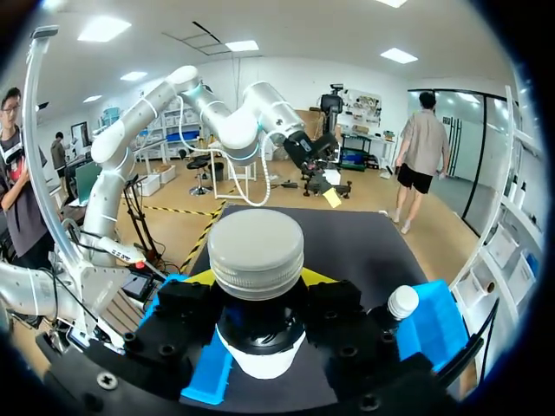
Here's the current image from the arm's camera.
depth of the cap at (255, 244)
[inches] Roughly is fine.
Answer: 3 in.
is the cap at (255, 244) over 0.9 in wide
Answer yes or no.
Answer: Yes.
